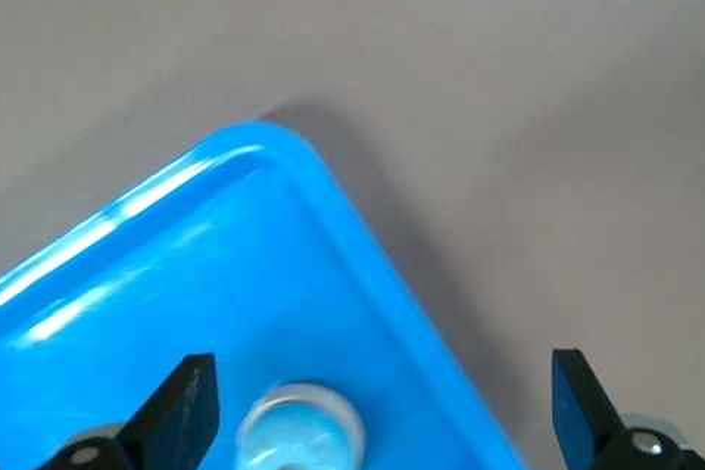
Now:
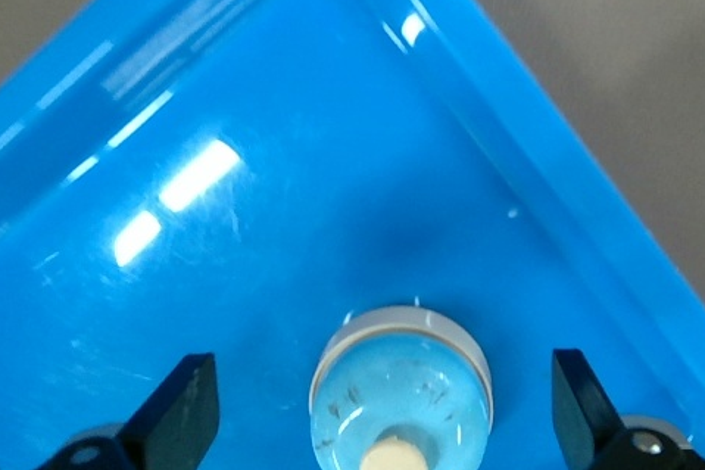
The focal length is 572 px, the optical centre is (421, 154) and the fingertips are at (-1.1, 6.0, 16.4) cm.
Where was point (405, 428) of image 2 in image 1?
[295, 466]
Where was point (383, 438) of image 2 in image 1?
out of view
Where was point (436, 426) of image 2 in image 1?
[315, 467]
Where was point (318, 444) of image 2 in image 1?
out of view
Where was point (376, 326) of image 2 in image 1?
[287, 396]
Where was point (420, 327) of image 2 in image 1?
[316, 400]
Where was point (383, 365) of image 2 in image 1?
[287, 423]
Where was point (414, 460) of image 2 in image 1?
out of view
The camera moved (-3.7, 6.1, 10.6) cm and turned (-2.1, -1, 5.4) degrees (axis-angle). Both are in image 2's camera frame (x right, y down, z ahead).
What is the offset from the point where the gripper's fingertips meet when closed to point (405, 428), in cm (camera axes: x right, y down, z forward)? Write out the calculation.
Same point in image 1: (295, 466)
Lens distortion: small
Corrected for the turn = (295, 466) rotated by (2.1, 1, -5.4) degrees = (336, 448)
Disparity in x = 336 - 405 = -69 px
Pixels from centre = 336 - 421 = -85 px
Depth = (focal length × move right - pixels from centre × move ahead) / disparity = (572 × (-3.7) - (-85) × 10.6) / (-69) = (-2116.4 - (-901)) / (-69) = -1215.4 / (-69) = 17.6 cm
Right of the camera = (x - centre x) × depth / focal length = (405 - 421) × 17.6 / 572 = -0.5 cm
Down from the camera = (y - centre y) × depth / focal length = (428 - 154) × 17.6 / 572 = 8.4 cm
From the fingertips = (right, down, depth) - fingertips = (-0.5, 8.4, 17.6) - (-1.1, 6.0, 16.4) = (0.6, 2.4, 1.2) cm
Between the fingers? no
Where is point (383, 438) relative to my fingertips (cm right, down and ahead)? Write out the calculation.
Same point in image 1: out of view, so can't triangulate
Depth by eye ≈ 16.8 cm
Right of the camera = (x - centre x) × depth / focal length = (383 - 421) × 16.8 / 572 = -1.1 cm
Down from the camera = (y - centre y) × depth / focal length = (438 - 154) × 16.8 / 572 = 8.3 cm
From the fingertips = (right, down, depth) - fingertips = (-1.1, 8.3, 16.8) - (-1.1, 6.0, 16.4) = (0.0, 2.3, 0.4) cm
Between the fingers? no
